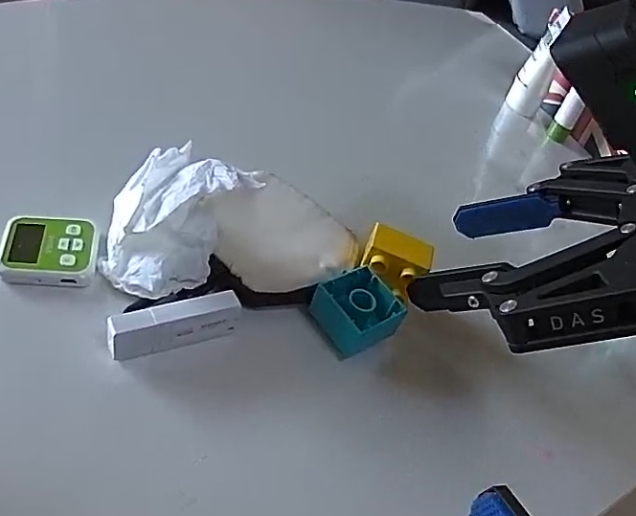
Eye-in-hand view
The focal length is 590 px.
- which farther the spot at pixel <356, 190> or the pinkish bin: No pinkish bin visible
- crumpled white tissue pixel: <171, 219>
